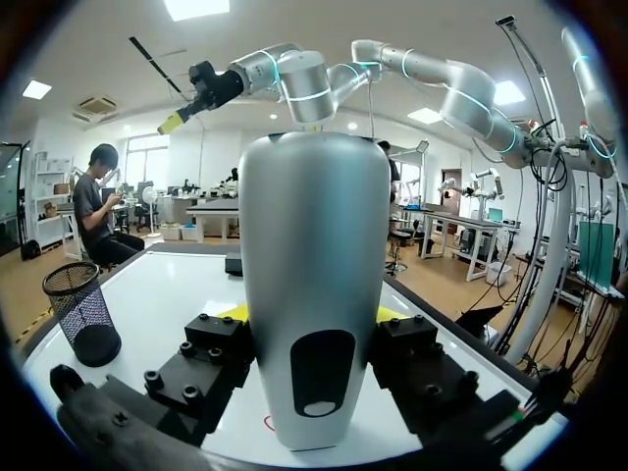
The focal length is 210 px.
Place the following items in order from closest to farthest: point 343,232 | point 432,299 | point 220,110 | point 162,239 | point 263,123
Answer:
point 343,232, point 432,299, point 162,239, point 220,110, point 263,123

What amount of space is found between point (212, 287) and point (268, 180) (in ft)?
1.114

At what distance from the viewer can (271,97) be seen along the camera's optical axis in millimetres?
3128

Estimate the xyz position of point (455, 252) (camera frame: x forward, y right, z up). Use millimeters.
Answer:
(3048, 2518, -410)

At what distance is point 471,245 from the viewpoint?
2876 mm

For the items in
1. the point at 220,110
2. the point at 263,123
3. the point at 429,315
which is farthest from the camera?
the point at 263,123

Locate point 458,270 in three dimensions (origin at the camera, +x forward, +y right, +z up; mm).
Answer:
(2508, 2161, -609)

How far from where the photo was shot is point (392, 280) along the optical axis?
0.428 metres

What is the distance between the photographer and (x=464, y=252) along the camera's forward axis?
2.922 metres

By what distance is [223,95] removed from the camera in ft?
1.021

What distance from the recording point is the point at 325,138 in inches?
2.40

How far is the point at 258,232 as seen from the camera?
6.7cm

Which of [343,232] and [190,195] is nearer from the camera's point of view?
[343,232]

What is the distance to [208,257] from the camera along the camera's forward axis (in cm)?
47.6

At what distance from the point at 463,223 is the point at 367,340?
9.355 ft

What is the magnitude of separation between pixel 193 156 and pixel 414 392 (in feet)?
18.440

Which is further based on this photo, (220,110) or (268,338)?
(220,110)

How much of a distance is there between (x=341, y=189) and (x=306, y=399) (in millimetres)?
88

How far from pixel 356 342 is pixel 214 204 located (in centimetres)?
195.3

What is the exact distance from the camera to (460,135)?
376.8 centimetres

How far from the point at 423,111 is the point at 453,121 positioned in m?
3.651

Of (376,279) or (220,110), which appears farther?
(220,110)

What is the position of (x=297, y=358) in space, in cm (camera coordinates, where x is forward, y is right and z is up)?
(6.7, -0.6, -4.8)
